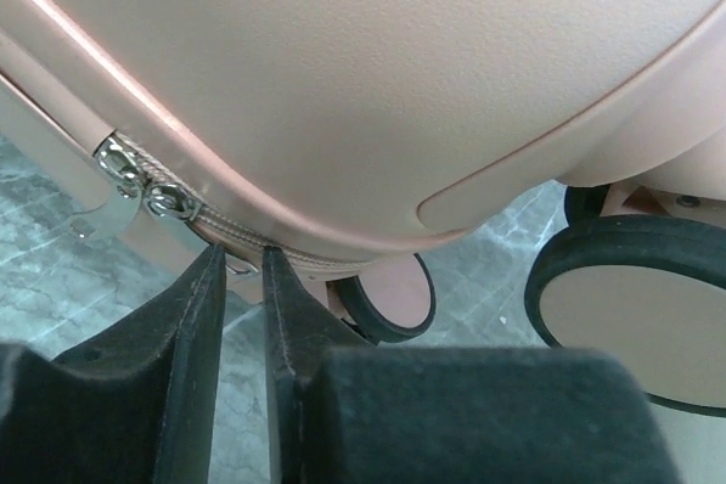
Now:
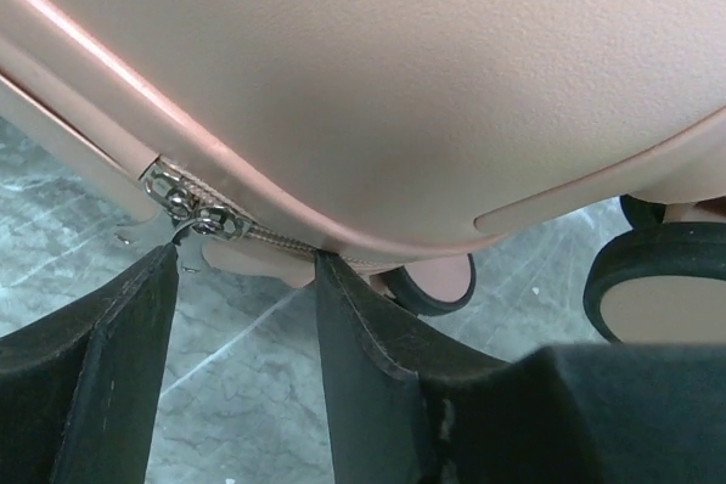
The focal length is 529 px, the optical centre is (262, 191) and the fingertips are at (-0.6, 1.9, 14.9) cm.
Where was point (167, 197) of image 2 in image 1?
[120, 173]
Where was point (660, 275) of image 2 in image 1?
[589, 265]
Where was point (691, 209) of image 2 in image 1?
[620, 207]
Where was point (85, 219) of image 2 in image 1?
[57, 216]
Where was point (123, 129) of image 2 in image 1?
[82, 103]
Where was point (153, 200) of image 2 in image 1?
[107, 176]
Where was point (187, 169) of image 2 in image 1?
[142, 146]
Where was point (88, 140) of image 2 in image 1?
[46, 114]
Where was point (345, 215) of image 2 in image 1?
[292, 198]
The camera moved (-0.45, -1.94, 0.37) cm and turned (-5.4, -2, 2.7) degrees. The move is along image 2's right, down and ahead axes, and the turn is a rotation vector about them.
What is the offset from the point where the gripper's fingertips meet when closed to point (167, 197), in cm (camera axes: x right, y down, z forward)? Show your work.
Match in image 1: (120, 173)
Lens distortion: small
With the camera's turn undone = (120, 173) rotated by (5.4, 2, -2.7) degrees = (137, 129)
Parallax in y = 129 - 197 = -68 px
Pixels from centre = 129 - 191 = -62 px
Depth = (focal length * move down - pixels from centre * move ahead) / parallax = (529 * (-1.94) - (-62) * 0.37) / (-68) = (-1026.26 - (-22.94)) / (-68) = -1003.32 / (-68) = 14.8 cm
Right of the camera = (x - centre x) * depth / focal length = (167 - 262) * 14.8 / 529 = -2.7 cm
Down from the camera = (y - centre y) * depth / focal length = (197 - 191) * 14.8 / 529 = 0.2 cm
From the fingertips = (right, down, depth) - fingertips = (-2.7, 0.2, 14.8) - (-0.6, 1.9, 14.9) = (-2.1, -1.7, -0.1) cm
Would the fingertips close on that exact spot? maybe
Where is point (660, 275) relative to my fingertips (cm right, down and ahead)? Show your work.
Match in image 1: (589, 265)
Lens distortion: small
With the camera's turn undone = (589, 265) rotated by (5.4, 2, -2.7) degrees = (615, 200)
Parallax in y = 200 - 275 = -75 px
Pixels from centre = 200 - 191 = 9 px
Depth = (focal length * move down - pixels from centre * move ahead) / parallax = (529 * (-1.94) - 9 * 0.37) / (-75) = (-1026.26 - 3.33) / (-75) = -1029.59 / (-75) = 13.7 cm
Right of the camera ≈ 10.5 cm
Down from the camera ≈ 2.2 cm
From the fingertips = (right, down, depth) - fingertips = (10.5, 2.2, 13.7) - (-0.6, 1.9, 14.9) = (11.1, 0.3, -1.2) cm
Would the fingertips close on that exact spot? no
